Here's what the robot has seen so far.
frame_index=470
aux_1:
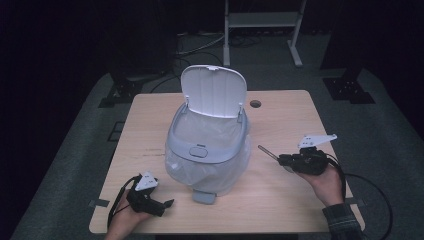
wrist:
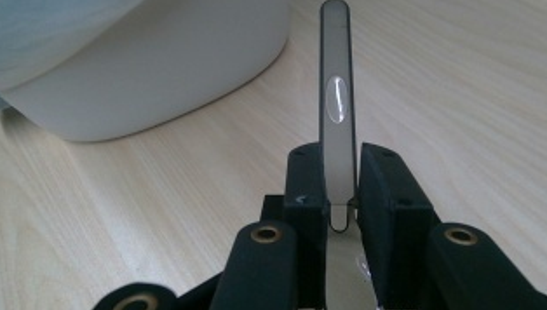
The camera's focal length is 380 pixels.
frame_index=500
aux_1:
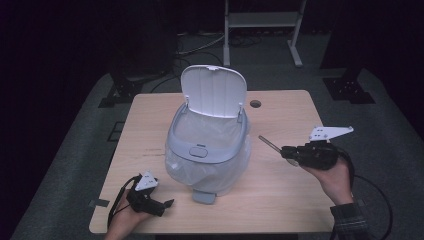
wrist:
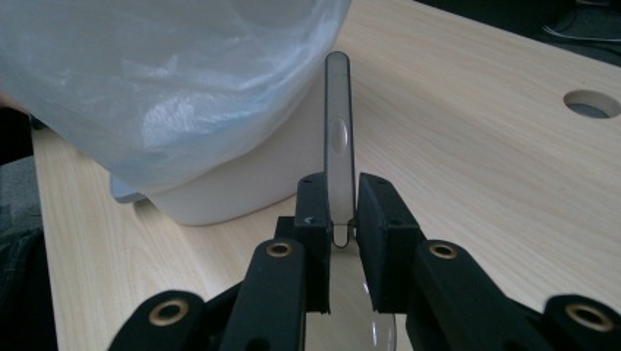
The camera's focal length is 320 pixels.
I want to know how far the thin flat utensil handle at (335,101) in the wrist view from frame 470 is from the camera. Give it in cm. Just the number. 11.1
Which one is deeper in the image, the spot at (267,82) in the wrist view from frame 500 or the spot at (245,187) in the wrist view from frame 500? spot at (245,187) in the wrist view from frame 500
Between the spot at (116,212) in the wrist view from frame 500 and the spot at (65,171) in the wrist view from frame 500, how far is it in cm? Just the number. 10.9
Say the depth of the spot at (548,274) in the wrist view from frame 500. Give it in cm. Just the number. 22.4
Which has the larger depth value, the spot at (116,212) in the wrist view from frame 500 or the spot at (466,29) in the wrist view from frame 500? spot at (466,29) in the wrist view from frame 500
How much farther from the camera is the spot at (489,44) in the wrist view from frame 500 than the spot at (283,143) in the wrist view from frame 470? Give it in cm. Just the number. 20.2
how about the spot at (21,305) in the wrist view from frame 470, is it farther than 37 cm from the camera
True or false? False
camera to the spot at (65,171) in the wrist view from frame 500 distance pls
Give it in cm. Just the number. 35.5
